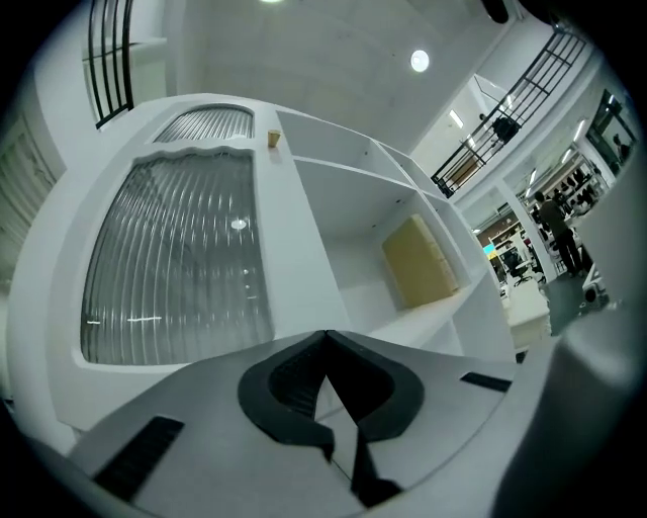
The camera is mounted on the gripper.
distance the surface at [448, 142] to the surface at [440, 337] = 5240 mm
distance camera to the surface at [440, 337] = 504 mm
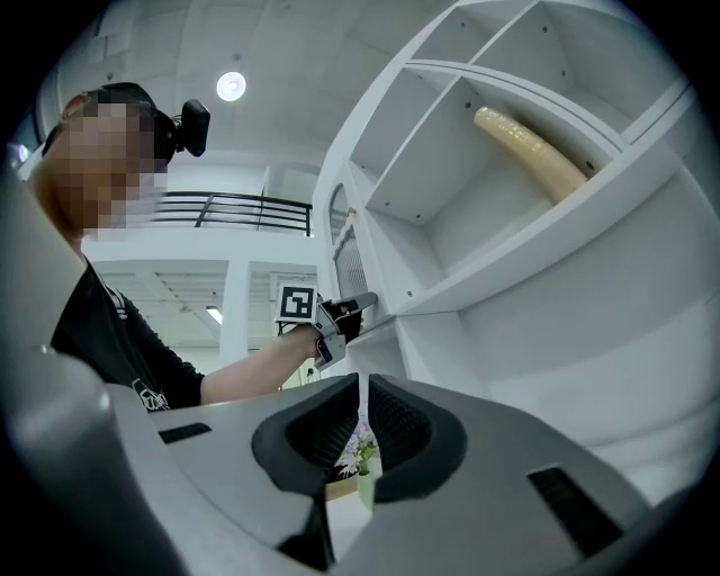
distance the surface at [434, 276] to the surface at [366, 142] = 566 mm
distance camera to the surface at [227, 218] = 2034 mm
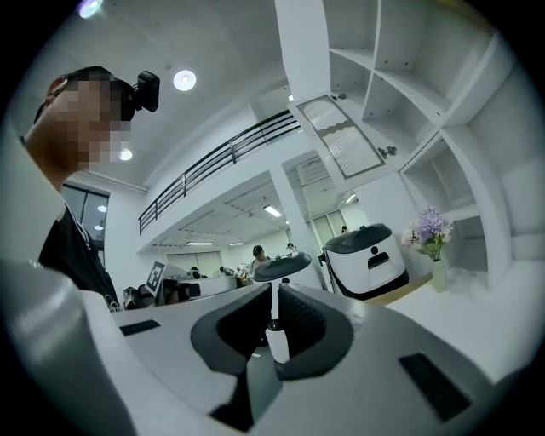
distance the surface at [345, 174] to the surface at [236, 123] = 3712 mm
distance camera to the surface at [200, 146] = 3262 mm
